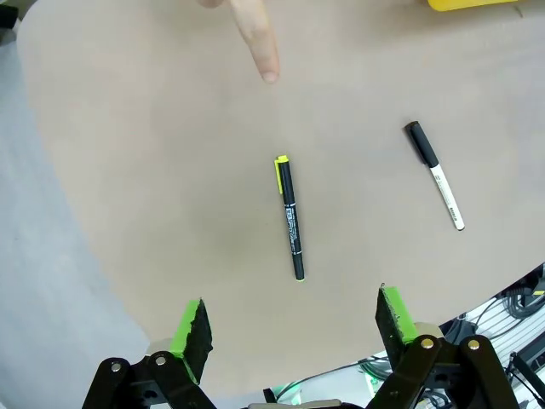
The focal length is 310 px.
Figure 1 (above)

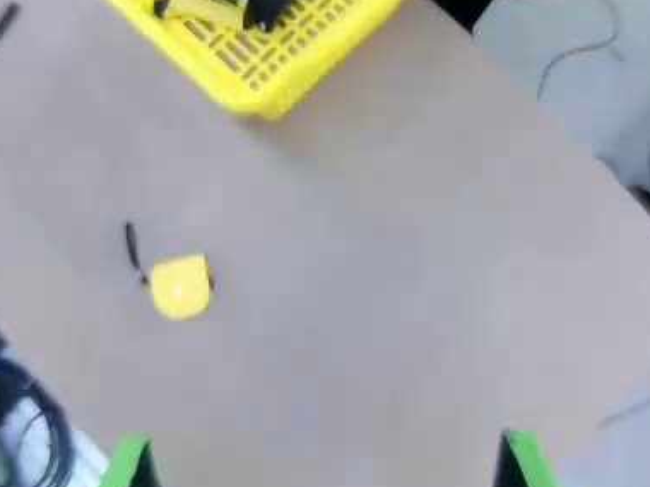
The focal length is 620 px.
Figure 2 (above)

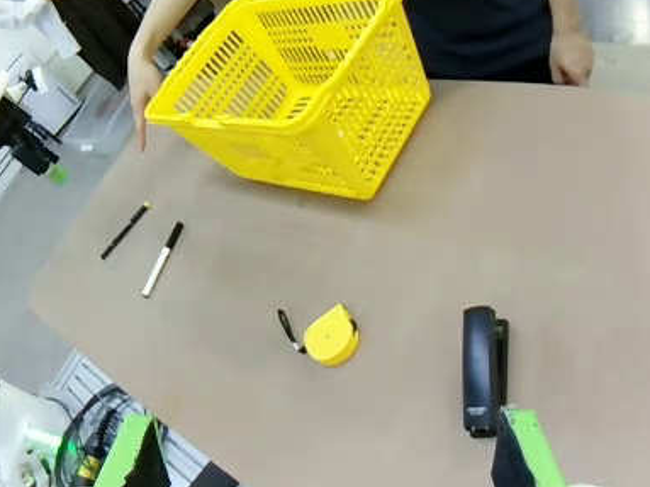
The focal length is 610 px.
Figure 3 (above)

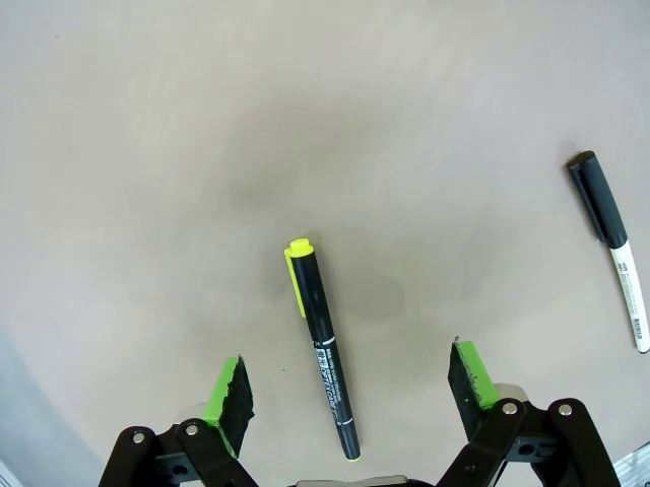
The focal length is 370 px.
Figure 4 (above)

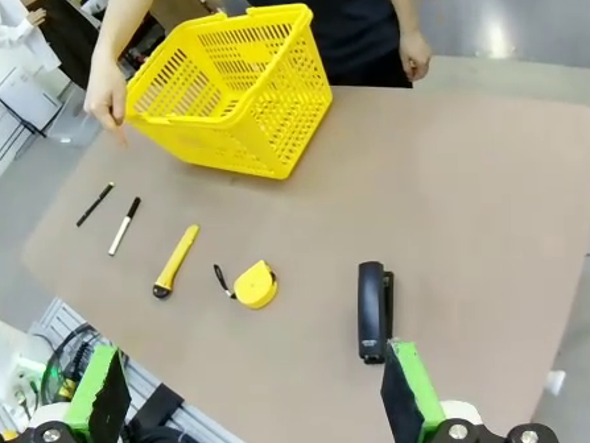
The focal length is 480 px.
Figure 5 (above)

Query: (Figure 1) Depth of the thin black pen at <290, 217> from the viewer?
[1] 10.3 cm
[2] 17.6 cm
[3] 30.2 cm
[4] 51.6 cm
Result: [3]
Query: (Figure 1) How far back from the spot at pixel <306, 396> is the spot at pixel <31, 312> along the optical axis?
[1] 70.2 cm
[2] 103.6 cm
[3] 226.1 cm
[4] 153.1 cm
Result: [1]
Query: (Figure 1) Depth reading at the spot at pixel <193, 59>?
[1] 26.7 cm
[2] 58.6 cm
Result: [1]
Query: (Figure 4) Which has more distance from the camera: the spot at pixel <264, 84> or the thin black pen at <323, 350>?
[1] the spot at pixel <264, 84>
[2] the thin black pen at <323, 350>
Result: [2]
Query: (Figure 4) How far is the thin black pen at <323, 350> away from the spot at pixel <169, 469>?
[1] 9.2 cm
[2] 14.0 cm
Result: [1]
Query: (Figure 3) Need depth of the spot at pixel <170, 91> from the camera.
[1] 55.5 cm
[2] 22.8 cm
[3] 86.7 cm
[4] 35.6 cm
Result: [3]
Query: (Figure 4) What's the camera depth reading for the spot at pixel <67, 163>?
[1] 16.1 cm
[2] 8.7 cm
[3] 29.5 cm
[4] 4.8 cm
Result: [1]
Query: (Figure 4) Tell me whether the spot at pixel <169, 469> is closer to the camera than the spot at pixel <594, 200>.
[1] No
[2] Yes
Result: [2]
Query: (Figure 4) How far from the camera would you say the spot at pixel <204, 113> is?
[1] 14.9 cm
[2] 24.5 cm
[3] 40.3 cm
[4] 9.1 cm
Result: [1]
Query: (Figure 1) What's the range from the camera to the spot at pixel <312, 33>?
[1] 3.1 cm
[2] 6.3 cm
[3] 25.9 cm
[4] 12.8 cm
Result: [3]
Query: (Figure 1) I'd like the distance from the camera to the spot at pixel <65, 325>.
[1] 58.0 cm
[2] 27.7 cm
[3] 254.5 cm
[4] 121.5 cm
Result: [4]
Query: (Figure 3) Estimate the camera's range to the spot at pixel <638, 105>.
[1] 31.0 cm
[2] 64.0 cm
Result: [2]
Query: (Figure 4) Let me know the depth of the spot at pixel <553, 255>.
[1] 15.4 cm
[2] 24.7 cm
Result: [1]
